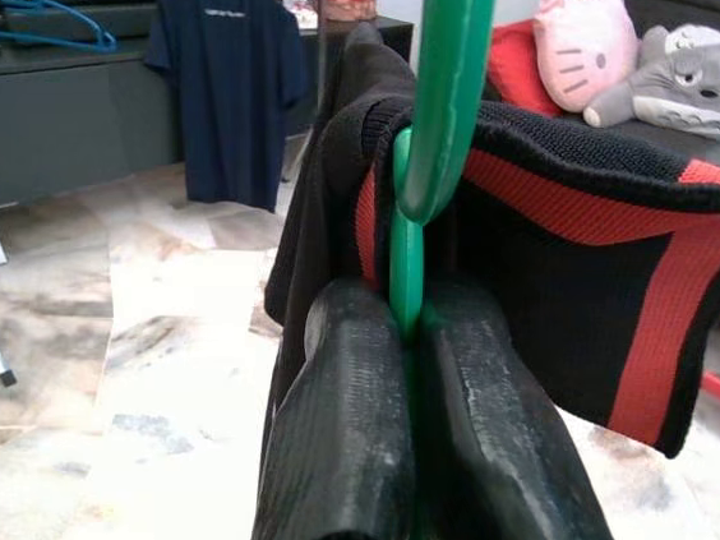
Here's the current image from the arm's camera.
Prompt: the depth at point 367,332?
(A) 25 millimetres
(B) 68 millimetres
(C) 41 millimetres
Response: B

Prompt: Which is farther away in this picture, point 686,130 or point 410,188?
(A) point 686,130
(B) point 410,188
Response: A

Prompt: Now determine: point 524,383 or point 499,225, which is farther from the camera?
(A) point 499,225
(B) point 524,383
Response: A

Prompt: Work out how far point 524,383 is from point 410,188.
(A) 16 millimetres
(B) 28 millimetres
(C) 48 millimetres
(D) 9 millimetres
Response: B

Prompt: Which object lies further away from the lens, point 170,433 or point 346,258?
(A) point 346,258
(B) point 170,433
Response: B

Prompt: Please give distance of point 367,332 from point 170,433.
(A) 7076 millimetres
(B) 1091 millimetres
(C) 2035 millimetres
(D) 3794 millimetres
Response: B

